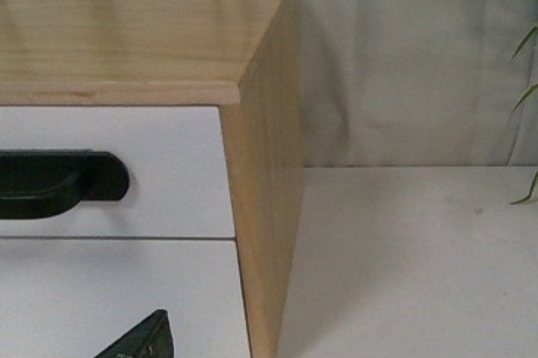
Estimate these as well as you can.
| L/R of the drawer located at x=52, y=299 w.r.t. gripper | Left |
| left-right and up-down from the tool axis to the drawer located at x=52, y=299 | Left by 19.0 centimetres, down by 16.3 centimetres |
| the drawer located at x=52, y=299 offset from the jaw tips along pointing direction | 19.7 centimetres |
